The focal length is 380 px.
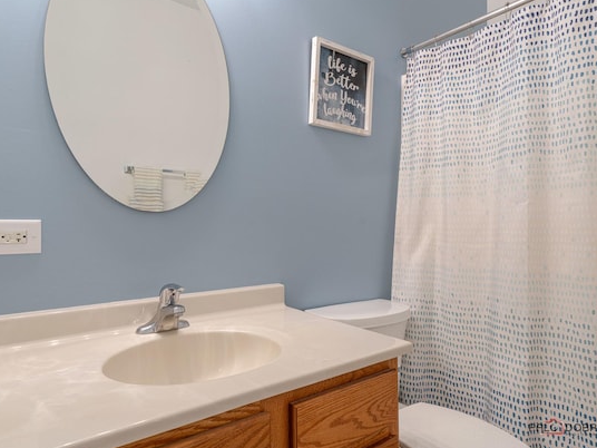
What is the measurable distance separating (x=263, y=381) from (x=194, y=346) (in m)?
0.39

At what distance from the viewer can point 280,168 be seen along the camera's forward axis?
4.55 feet

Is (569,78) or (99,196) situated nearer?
(99,196)

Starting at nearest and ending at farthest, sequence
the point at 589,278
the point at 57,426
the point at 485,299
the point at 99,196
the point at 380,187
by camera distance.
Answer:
the point at 57,426
the point at 99,196
the point at 589,278
the point at 485,299
the point at 380,187

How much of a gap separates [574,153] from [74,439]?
152 cm

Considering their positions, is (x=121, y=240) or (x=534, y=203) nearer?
(x=121, y=240)

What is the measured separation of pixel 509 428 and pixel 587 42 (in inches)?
52.1

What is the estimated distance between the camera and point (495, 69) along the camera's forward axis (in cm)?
149

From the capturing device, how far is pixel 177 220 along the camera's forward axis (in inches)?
45.0

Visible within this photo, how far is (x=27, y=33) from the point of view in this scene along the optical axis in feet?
2.97

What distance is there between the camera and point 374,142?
1.73 metres

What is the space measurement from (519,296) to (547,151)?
515mm

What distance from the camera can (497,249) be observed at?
1.45 m

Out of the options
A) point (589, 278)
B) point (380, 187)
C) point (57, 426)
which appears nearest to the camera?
point (57, 426)

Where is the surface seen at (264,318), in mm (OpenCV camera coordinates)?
(-110, 300, 1196)

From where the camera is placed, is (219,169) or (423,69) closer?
(219,169)

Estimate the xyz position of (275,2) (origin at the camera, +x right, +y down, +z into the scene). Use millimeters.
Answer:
(-85, -800, 1351)

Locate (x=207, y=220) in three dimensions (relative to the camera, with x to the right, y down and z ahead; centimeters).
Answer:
(-30, -1, 121)

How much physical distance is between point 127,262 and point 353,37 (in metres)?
1.30

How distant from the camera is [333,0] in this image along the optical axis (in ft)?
5.05

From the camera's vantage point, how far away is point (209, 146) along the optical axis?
1.20 m

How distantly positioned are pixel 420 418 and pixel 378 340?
51cm

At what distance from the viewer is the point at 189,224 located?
3.83ft
